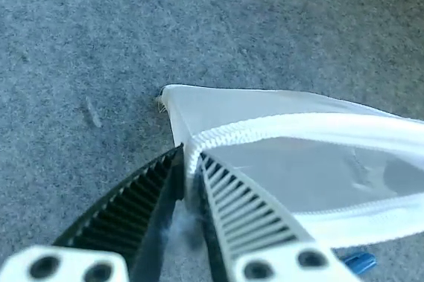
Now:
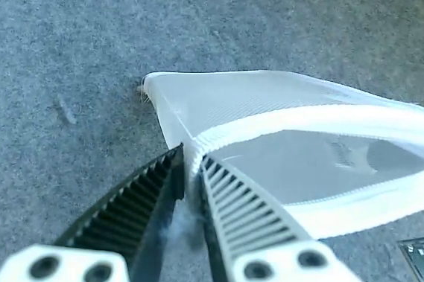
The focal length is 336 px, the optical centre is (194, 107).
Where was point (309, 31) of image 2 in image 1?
[336, 58]
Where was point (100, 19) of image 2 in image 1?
[134, 27]
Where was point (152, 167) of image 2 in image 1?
on the gripper
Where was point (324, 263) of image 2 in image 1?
on the gripper
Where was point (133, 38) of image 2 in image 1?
[164, 48]
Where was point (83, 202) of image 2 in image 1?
hidden
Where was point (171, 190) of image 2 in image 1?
on the gripper
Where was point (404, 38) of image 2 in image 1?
out of view
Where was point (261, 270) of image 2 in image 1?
on the gripper
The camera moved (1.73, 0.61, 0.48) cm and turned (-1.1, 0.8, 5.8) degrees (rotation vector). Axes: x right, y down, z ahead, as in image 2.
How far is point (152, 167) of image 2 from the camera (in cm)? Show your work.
In image 1: it moves with the camera, so can't triangulate
Depth ≈ 12.0 cm
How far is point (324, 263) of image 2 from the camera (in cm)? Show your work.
In image 1: it moves with the camera, so can't triangulate
Depth ≈ 7.6 cm
